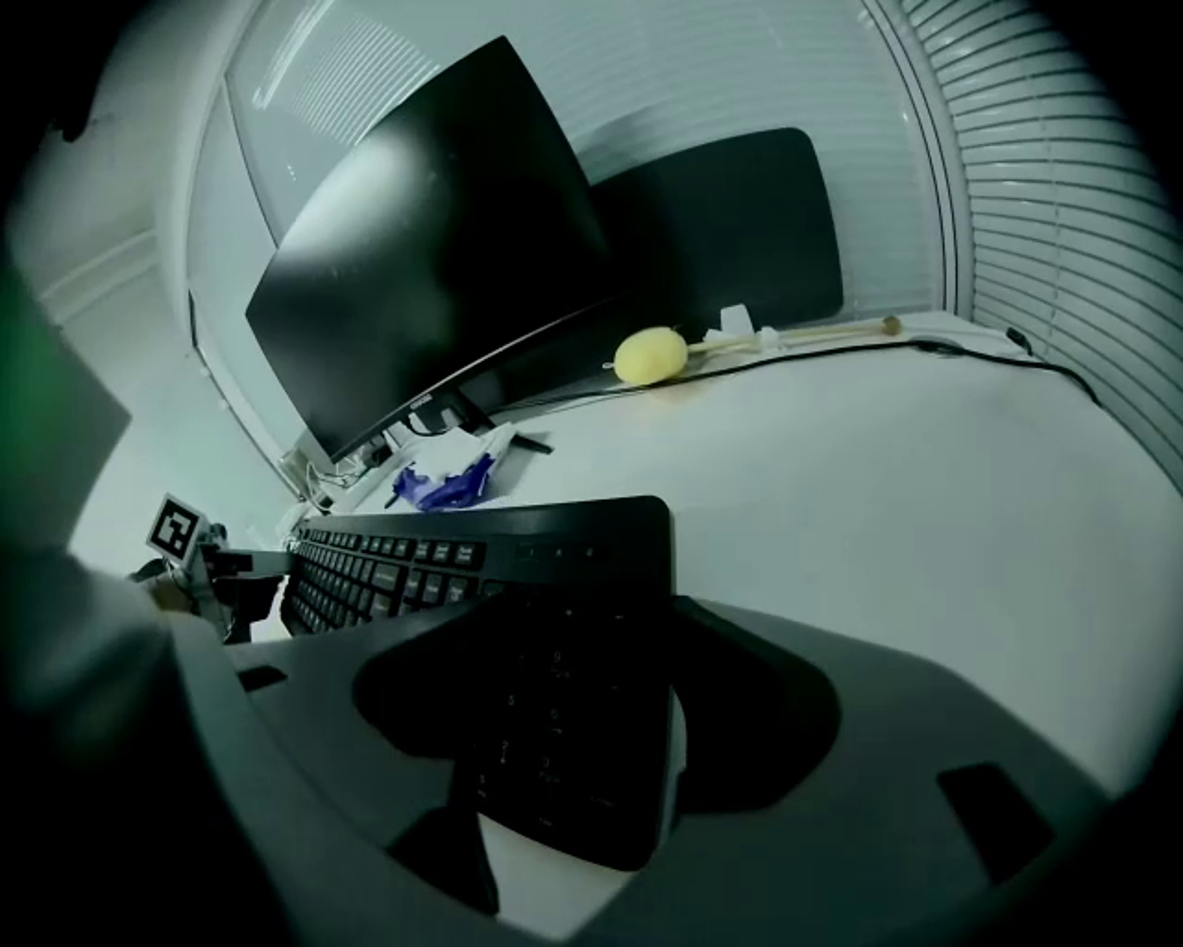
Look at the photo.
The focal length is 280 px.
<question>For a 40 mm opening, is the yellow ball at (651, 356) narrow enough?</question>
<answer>No</answer>
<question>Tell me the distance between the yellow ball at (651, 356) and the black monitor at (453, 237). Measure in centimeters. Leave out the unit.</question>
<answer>26.0</answer>
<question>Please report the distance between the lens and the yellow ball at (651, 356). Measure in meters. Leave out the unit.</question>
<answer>0.299</answer>
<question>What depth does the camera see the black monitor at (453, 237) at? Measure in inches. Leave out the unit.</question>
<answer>9.3</answer>
